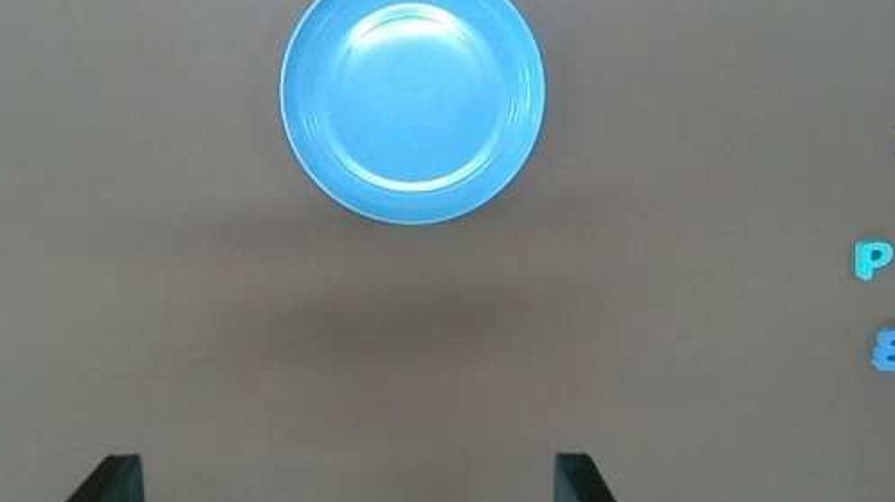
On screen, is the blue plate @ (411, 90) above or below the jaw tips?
Above.
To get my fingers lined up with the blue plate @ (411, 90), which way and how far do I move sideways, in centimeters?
Right 2.2 centimeters.
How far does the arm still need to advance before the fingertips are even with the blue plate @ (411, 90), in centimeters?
~38.2 centimeters.
